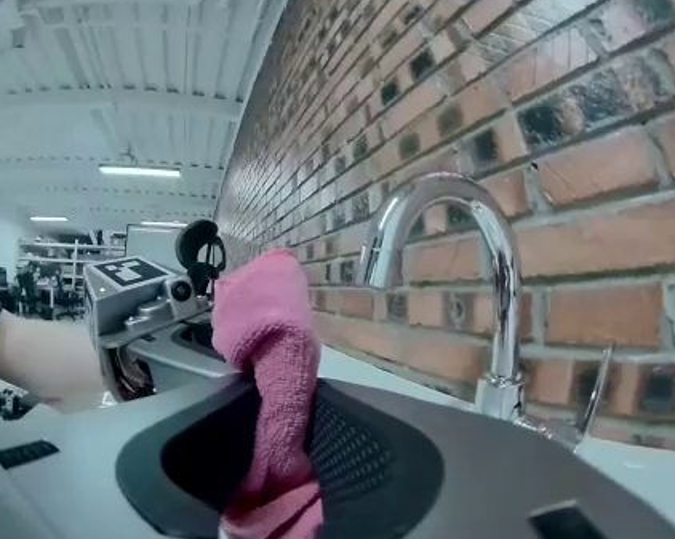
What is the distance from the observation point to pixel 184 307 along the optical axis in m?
0.170

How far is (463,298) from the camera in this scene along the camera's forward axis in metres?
0.289

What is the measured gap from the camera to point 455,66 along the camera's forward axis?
0.262 metres

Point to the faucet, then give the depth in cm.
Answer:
(506, 306), 17.8 cm

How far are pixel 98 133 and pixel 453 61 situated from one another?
3.464 meters

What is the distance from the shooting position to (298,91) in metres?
0.703

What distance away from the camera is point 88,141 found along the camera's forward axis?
1748 mm

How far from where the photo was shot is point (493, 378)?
0.591 ft

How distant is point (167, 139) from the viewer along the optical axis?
222.1 cm

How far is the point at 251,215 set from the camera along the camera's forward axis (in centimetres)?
123.5

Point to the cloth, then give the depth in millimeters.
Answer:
(272, 395), 84 millimeters

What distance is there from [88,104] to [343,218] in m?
2.688

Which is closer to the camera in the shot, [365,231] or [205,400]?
[205,400]

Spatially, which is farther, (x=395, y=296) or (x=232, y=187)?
(x=232, y=187)

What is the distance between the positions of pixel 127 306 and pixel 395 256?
0.190m

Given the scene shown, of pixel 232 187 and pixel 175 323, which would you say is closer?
pixel 175 323

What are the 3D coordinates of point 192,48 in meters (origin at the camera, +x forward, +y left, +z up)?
(1.226, 1.035, 1.733)

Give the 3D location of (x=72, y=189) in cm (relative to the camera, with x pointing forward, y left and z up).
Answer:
(230.5, 414.3, 127.9)

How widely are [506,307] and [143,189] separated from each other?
470.3 cm
